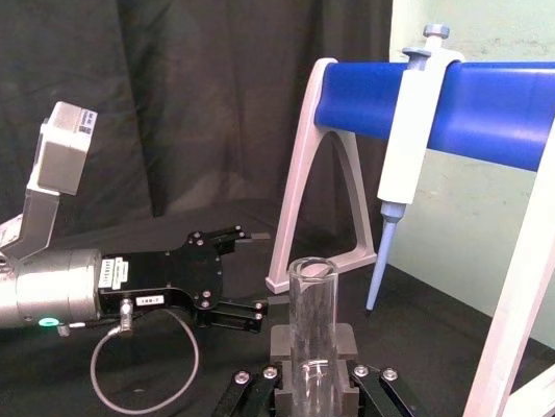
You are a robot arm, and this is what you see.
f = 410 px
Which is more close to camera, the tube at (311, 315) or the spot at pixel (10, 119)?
the tube at (311, 315)
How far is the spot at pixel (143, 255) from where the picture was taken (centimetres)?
34.5 centimetres
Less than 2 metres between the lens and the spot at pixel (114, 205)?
yes
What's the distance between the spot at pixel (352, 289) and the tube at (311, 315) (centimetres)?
40.2 centimetres
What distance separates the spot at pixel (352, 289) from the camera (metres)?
0.522 metres
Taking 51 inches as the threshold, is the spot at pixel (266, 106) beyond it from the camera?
no
